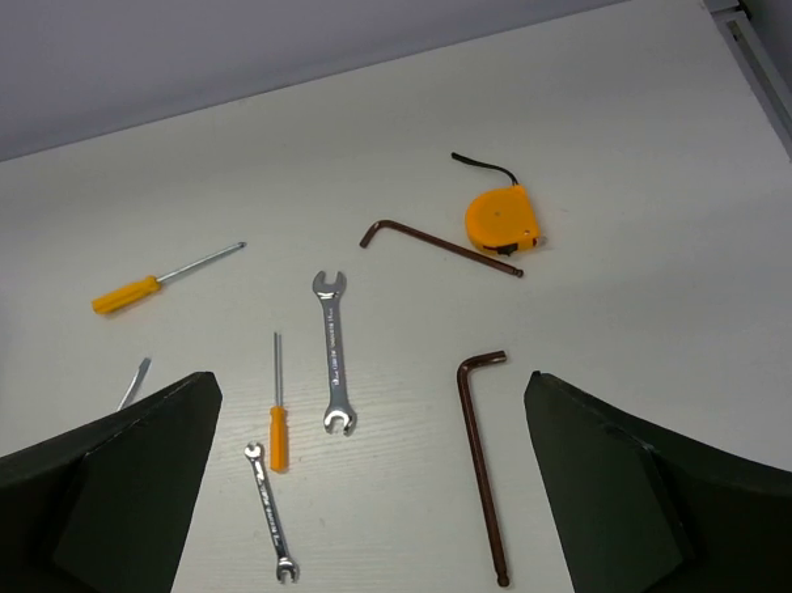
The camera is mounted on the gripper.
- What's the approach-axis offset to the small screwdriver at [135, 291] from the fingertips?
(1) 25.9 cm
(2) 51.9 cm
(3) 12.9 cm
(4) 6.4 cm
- 1
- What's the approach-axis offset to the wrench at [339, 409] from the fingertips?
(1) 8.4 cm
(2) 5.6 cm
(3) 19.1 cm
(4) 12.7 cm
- 4
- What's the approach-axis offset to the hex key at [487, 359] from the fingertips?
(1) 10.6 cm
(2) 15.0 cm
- 2
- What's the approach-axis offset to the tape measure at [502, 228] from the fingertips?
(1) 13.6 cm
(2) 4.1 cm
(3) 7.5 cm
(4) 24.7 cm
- 4
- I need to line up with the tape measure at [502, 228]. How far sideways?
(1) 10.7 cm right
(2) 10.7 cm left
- 1
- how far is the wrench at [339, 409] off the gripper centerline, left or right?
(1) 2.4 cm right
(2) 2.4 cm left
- 2
